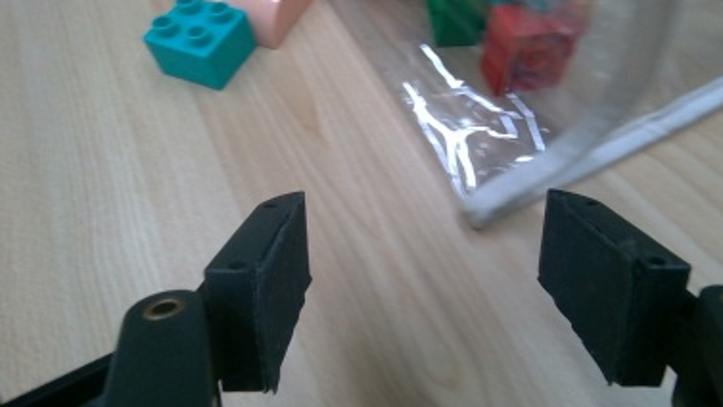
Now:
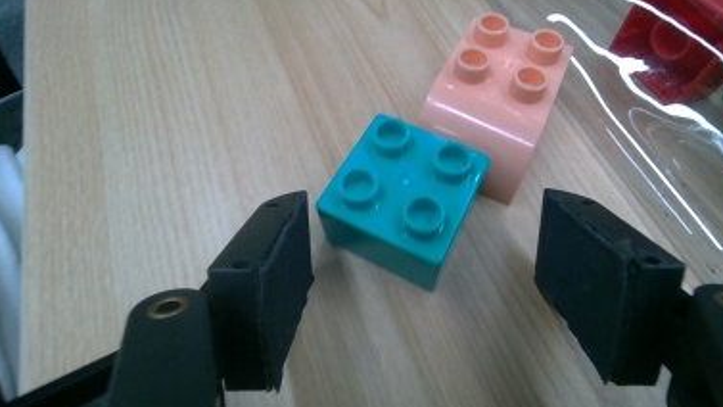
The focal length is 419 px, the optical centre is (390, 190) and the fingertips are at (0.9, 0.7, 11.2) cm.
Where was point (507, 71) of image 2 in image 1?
out of view
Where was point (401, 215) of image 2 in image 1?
[185, 35]
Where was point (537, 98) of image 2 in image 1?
out of view
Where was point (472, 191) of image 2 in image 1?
[232, 26]
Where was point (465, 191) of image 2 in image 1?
[227, 26]
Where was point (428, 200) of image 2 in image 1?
[201, 27]
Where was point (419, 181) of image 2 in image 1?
[201, 22]
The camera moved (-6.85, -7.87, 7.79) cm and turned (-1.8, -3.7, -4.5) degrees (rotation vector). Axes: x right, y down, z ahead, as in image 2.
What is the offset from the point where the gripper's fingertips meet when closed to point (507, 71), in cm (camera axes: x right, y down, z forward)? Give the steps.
In image 1: out of view, so can't triangulate
Estimated depth ≈ 11.5 cm
Right of the camera = (x - centre x) · depth / focal length = (507 - 390) · 11.5 / 419 = 3.2 cm
Down from the camera = (y - centre y) · depth / focal length = (71 - 190) · 11.5 / 419 = -3.3 cm
From the fingertips = (right, down, depth) - fingertips = (3.2, -3.3, 11.5) - (0.9, 0.7, 11.2) = (2.3, -4.0, 0.3) cm
Between the fingers? no
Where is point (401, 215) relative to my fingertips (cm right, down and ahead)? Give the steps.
In image 1: (185, 35)
Lens distortion: small
Without the rotation = (185, 35) rotated by (1.8, 3.7, 4.5) degrees = (228, 10)
Disparity in y = 10 - 215 = -205 px
Pixels from centre = 10 - 190 = -180 px
Depth = (focal length · move down - pixels from centre · move ahead) / disparity = (419 · (-7.87) - (-180) · 7.79) / (-205) = (-3297.53 - (-1402.2)) / (-205) = -1895.33 / (-205) = 9.2 cm
Right of the camera = (x - centre x) · depth / focal length = (401 - 390) · 9.2 / 419 = 0.2 cm
Down from the camera = (y - centre y) · depth / focal length = (215 - 190) · 9.2 / 419 = 0.5 cm
From the fingertips = (right, down, depth) - fingertips = (0.2, 0.5, 9.2) - (0.9, 0.7, 11.2) = (-0.7, -0.2, -2.0) cm
Between the fingers? yes
